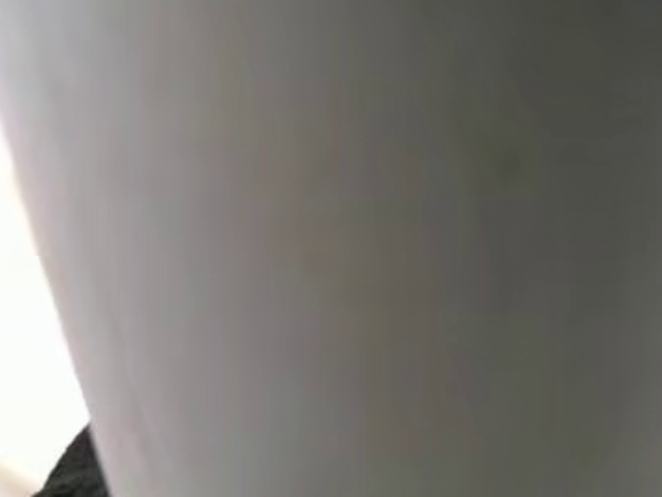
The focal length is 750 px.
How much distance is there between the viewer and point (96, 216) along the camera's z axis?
51 mm

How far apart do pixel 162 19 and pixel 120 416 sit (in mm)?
32

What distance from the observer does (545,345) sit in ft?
0.157

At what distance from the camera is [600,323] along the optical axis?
4.8 centimetres

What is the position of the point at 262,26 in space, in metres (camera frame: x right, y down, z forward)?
(-0.004, -0.012, 0.042)

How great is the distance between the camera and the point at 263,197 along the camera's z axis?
0.045 meters

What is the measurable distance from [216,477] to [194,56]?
31 millimetres

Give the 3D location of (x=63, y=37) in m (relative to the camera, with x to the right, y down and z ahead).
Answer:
(-0.017, -0.013, 0.046)

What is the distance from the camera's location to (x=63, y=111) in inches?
1.92

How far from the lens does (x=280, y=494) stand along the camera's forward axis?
5.4 cm

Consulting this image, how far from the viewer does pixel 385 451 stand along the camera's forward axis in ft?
0.167

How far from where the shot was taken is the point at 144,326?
0.172 feet

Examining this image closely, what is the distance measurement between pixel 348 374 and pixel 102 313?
1.9 centimetres

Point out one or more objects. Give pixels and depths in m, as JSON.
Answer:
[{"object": "leg", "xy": [414, 286], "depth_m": 0.046}]
